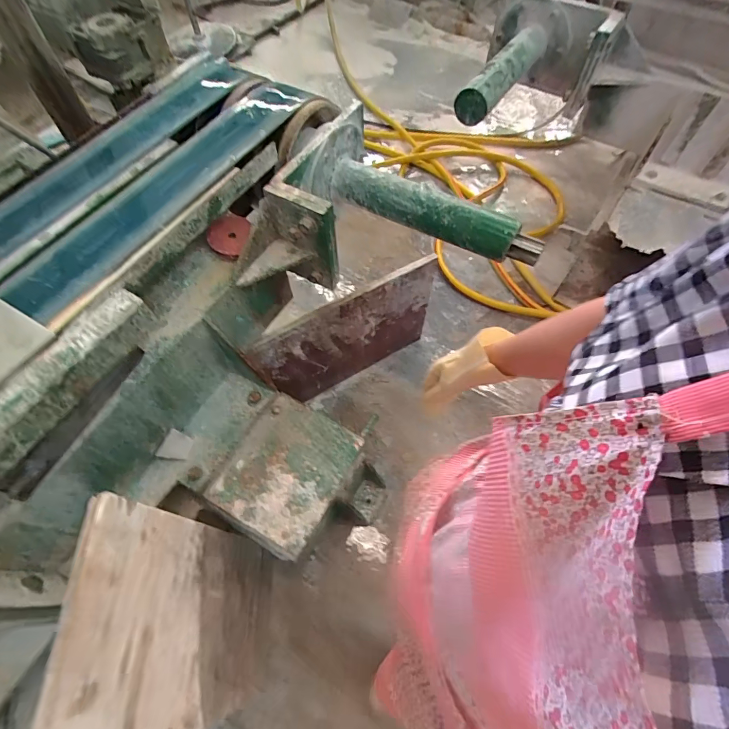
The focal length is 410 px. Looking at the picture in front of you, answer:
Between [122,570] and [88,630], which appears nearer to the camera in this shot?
[88,630]

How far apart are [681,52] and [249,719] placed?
6.380 feet

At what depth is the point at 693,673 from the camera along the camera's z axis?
14.1cm

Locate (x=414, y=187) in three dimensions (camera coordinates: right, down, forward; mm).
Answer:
(101, -360, 825)

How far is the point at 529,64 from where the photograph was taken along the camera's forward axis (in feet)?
3.840

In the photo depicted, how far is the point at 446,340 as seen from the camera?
1.439 m

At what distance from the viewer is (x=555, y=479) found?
0.198m

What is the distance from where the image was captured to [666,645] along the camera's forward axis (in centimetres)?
15.3

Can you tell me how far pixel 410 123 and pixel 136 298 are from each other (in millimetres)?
1892

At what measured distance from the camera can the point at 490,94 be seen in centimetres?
100.1

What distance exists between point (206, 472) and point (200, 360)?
0.732 ft

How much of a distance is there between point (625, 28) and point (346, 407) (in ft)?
4.123

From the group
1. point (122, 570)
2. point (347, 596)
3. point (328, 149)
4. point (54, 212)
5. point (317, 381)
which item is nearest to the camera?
point (122, 570)

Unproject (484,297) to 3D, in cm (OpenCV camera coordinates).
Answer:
(44.9, -25.1, 151.5)

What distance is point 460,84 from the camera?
2.147m

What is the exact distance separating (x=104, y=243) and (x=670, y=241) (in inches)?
56.06

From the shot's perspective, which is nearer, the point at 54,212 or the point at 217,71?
the point at 54,212

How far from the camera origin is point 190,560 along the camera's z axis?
0.690m

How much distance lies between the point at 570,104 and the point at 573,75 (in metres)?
0.212

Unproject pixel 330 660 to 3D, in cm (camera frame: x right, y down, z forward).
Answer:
(-8.3, 72.1, 98.8)

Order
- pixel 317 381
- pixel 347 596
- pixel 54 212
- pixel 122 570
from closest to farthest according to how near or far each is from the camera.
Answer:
pixel 122 570 < pixel 54 212 < pixel 347 596 < pixel 317 381

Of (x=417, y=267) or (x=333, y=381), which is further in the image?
(x=333, y=381)

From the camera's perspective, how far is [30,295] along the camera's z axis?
1.882 feet
